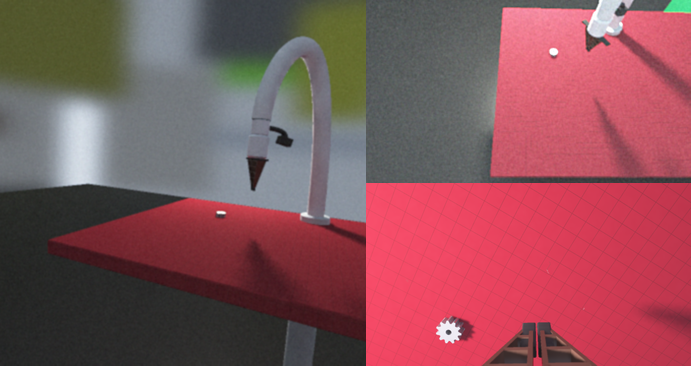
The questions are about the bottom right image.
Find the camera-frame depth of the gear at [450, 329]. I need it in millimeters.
I'd estimate 247 millimeters.

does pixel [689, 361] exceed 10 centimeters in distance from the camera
Yes

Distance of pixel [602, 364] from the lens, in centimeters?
Pixel [602, 364] sits about 27.1 centimeters away.

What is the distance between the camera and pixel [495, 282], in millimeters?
Roughly 243 millimeters.

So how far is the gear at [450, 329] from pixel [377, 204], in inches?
approx 6.5 inches

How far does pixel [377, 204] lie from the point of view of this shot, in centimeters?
Roughly 22.2 centimeters.

